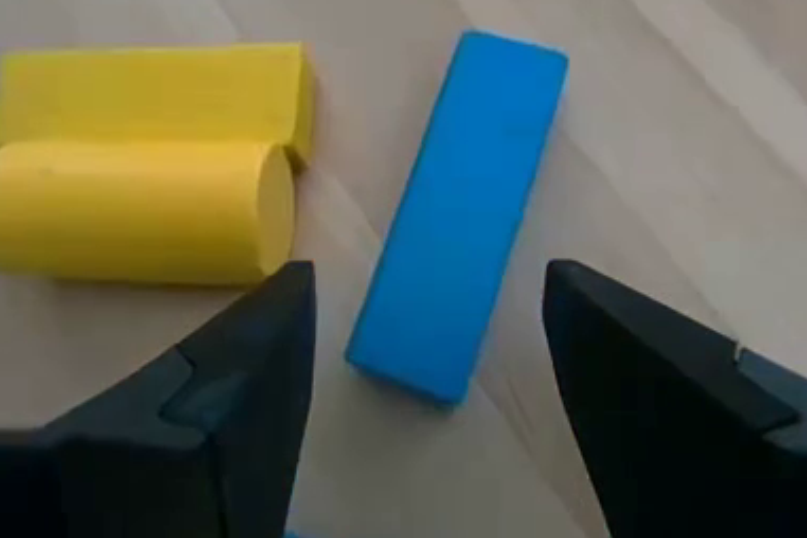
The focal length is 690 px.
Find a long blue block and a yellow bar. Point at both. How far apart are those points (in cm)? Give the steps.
Long blue block: at (458, 217), depth ≈ 14.1 cm
Yellow bar: at (142, 212), depth ≈ 13.6 cm
Difference across the image ≈ 6.3 cm
Depth difference = 14.1 - 13.6 = 0.5 cm
Straight-line distance = sqrt(difference across the image^2 + depth difference^2) = sqrt(6.3^2 + 0.5^2) = 6.3 cm
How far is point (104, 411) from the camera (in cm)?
6.2
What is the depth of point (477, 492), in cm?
13.8
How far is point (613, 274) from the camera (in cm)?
14.7
